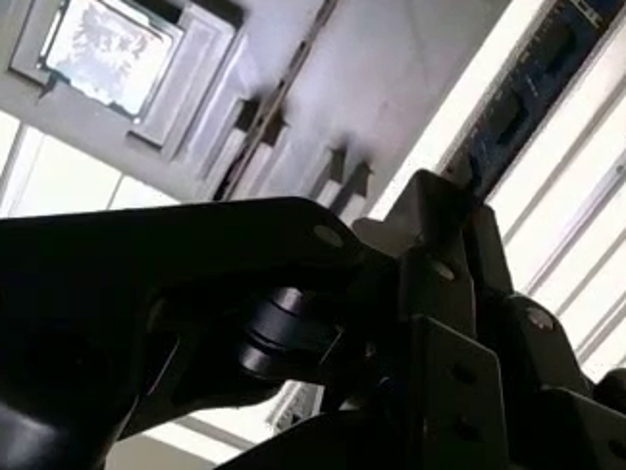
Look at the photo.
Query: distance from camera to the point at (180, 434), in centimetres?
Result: about 36.4cm
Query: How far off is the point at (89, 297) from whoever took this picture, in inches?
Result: about 3.2in
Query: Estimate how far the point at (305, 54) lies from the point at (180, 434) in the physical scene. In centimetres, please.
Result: about 19.4cm
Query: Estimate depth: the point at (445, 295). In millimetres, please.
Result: about 111mm
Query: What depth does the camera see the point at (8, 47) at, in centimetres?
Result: about 26.3cm
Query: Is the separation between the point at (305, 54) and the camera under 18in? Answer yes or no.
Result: yes
